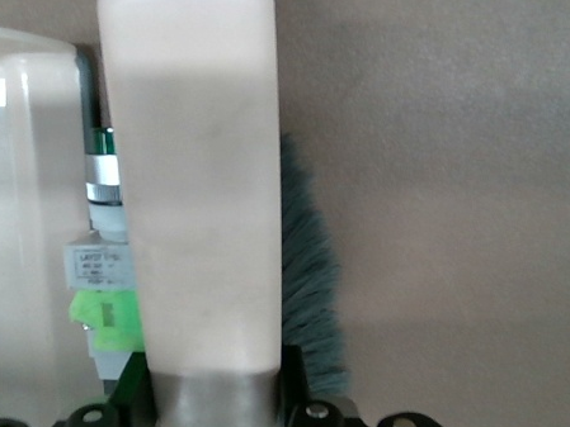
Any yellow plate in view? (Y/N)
N

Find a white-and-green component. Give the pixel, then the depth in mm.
x=104, y=294, 149 mm

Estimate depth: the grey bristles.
~171 mm

